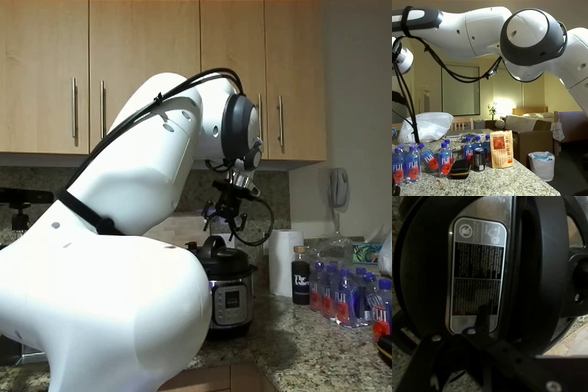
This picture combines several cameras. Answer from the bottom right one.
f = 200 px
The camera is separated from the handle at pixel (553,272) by 6.3 in.
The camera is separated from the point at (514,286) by 7.3 in.
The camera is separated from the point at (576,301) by 8.2 in.
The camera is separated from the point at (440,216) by 6.7 in.
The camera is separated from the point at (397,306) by 16.1 in.
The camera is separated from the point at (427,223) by 6.8 in.
